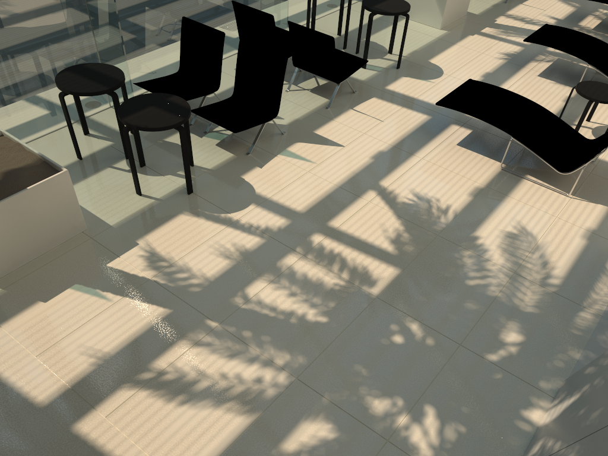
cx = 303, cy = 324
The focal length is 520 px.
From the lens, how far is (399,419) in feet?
12.4

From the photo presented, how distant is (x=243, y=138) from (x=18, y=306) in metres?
3.24

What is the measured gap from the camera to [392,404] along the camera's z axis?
3848 mm

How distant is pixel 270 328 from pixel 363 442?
122 centimetres

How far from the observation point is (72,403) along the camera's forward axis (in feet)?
12.1

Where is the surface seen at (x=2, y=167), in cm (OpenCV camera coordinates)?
(-260, -135, 445)

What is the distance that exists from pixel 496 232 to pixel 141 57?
4783 mm

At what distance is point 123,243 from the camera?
15.9ft

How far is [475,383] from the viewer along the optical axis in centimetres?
402

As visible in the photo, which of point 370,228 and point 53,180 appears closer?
point 53,180

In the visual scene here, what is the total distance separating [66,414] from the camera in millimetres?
3638

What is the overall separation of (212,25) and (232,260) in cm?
422

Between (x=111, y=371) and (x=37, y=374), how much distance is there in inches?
21.2

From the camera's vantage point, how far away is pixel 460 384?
4.00m

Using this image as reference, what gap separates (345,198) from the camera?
5.49m

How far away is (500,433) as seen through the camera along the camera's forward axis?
12.3 ft

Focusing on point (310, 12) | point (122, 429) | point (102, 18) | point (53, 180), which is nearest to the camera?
point (122, 429)

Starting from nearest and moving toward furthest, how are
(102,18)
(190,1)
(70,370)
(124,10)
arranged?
(70,370), (102,18), (124,10), (190,1)

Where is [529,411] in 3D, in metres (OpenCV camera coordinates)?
(1.69, 0.65, 3.88)

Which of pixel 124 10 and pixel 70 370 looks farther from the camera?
pixel 124 10

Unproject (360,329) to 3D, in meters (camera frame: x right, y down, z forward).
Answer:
(0.47, 0.04, 4.31)

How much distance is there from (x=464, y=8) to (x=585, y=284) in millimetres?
6714

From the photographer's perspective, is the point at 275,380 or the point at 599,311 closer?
the point at 275,380
